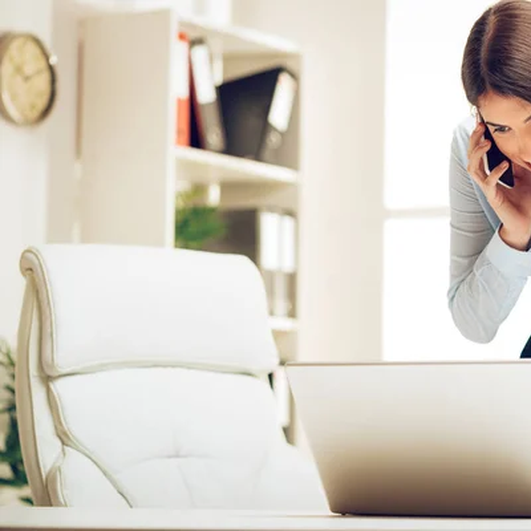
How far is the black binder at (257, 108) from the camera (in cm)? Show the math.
Opposite edges: (260, 71), (260, 160)
True size ~ 29.3 cm
Apparent size = 160 - 71 = 89 px
Focal length ~ 1790 px
Depth = focal length * true size / apparent size = 1790 * 29.3 / 89 = 589.3 cm
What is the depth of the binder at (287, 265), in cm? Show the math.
Opposite edges: (288, 214), (288, 316)
True size ~ 33.6 cm
Apparent size = 316 - 214 = 102 px
Depth = focal length * true size / apparent size = 1790 * 33.6 / 102 = 589.6 cm
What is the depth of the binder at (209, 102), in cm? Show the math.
Opposite edges: (195, 39), (212, 151)
True size ~ 35.6 cm
Apparent size = sqrt((212 - 195)**2 + (151 - 39)**2) = 113 px
Depth = focal length * true size / apparent size = 1790 * 35.6 / 113 = 563.9 cm
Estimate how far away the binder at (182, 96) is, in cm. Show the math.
Opposite edges: (181, 31), (182, 145)
True size ~ 35.3 cm
Apparent size = sqrt((182 - 181)**2 + (145 - 31)**2) = 114 px
Depth = focal length * true size / apparent size = 1790 * 35.3 / 114 = 554.3 cm
